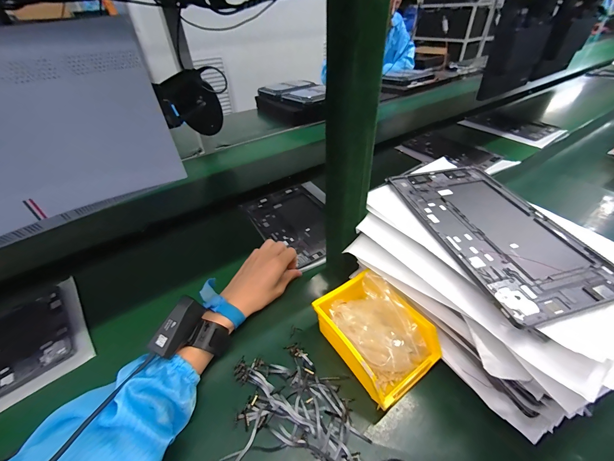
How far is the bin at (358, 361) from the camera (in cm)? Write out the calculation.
Opposite edges: (342, 284), (416, 382)
Actual span: about 16.3 cm
Apparent span = sqrt((416 - 342)^2 + (382 - 284)^2) = 123 px
Focal length: about 270 px
Depth = focal length * actual span / apparent span = 270 * 16.3 / 123 = 35.8 cm
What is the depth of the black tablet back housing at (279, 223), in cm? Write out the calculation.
Opposite edges: (277, 191), (307, 270)
Actual span: about 18.9 cm
Apparent span = sqrt((307 - 277)^2 + (270 - 191)^2) = 85 px
Depth = focal length * actual span / apparent span = 270 * 18.9 / 85 = 60.0 cm
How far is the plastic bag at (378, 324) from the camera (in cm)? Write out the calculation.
Opposite edges: (364, 274), (424, 360)
Actual span: about 14.0 cm
Apparent span = sqrt((424 - 364)^2 + (360 - 274)^2) = 105 px
Depth = focal length * actual span / apparent span = 270 * 14.0 / 105 = 36.0 cm
